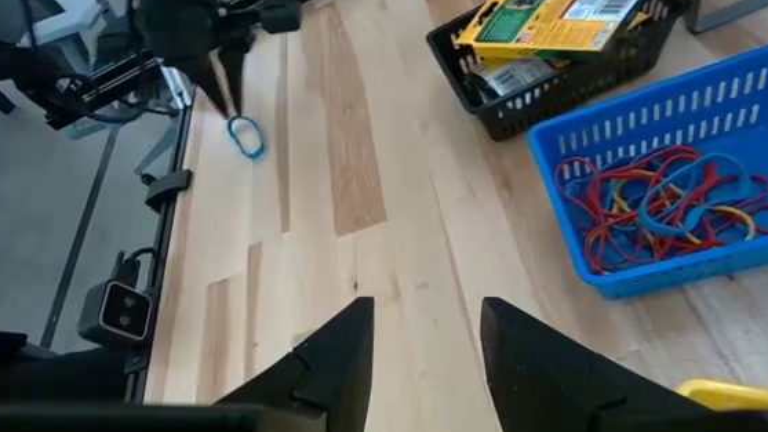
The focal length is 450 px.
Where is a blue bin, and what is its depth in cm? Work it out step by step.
Pixel: (741, 109)
Endpoints: (671, 79), (737, 271)
Size in the image = sqrt((737 - 671)^2 + (271 - 79)^2) = 203 px
Real size: about 11.4 cm
Depth = focal length * real size / size in the image = 450 * 11.4 / 203 = 25.3 cm
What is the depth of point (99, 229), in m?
1.948
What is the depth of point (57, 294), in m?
1.827
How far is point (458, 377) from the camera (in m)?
0.276
